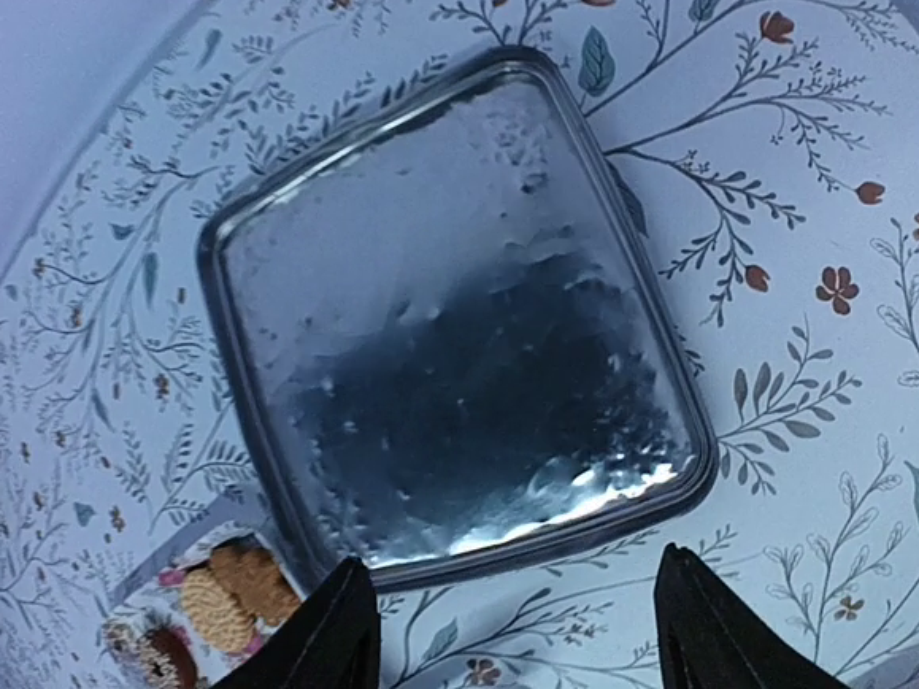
Relative to the round golden cookie seen at (224, 624), does the gripper go toward or away from it when sliding slightly left in the camera's view?

toward

If this photo were rotated 180 degrees, would the floral cloth seen at (819, 192) end up left of centre?

yes

To look directly at the floral cloth seen at (819, 192), should a person sharing the camera's viewpoint turn left or right?

right

